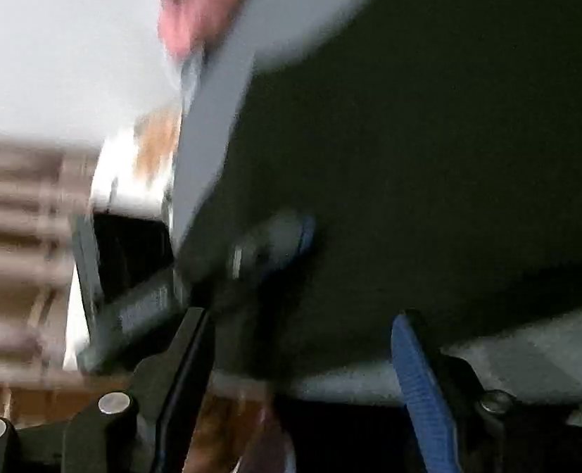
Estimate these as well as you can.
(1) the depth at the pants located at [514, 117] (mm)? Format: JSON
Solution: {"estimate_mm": 136}
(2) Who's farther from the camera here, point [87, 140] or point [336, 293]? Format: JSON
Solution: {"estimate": "point [87, 140]"}
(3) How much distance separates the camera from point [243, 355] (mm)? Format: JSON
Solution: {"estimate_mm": 311}
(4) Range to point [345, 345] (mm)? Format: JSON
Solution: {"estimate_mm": 218}
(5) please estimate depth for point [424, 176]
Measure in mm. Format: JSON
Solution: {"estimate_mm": 179}
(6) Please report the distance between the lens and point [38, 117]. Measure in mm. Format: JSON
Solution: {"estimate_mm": 1028}
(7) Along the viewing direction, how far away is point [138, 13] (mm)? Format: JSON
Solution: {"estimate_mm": 738}
